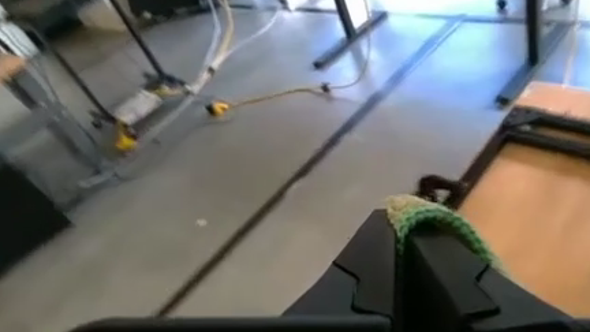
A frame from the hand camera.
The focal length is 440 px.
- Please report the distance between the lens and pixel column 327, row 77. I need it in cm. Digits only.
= 293.7
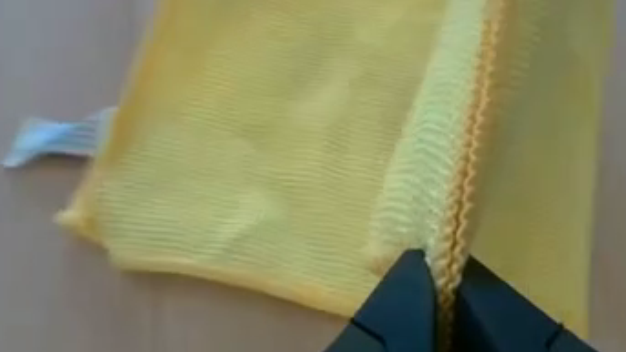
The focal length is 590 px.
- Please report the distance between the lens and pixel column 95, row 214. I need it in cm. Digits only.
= 19.7
